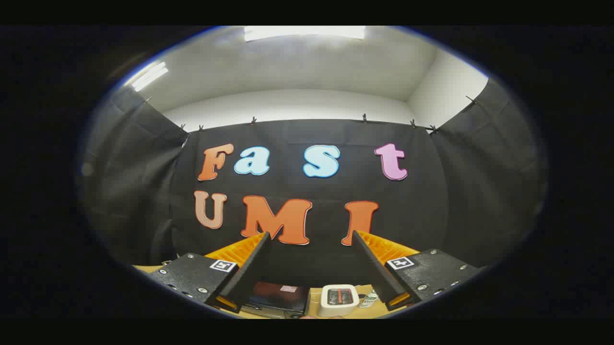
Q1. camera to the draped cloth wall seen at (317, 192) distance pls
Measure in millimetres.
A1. 794 mm.

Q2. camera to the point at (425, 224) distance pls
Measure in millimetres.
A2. 679 mm.

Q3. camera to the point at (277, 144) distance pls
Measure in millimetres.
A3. 926 mm.

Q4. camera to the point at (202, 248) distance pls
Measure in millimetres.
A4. 703 mm.

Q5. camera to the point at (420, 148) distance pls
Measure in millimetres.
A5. 878 mm.

